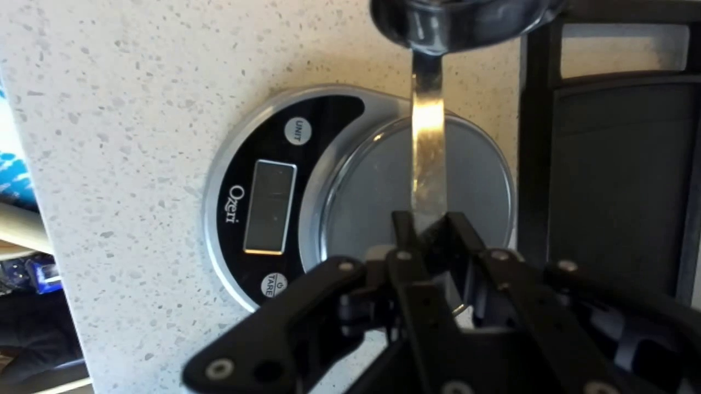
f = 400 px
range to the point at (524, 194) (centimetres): 32.1
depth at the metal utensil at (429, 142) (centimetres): 16.7
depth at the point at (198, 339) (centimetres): 24.2
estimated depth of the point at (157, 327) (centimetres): 23.1
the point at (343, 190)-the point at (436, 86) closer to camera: point at (436, 86)
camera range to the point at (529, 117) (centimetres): 30.7
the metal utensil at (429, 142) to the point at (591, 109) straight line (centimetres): 21.8
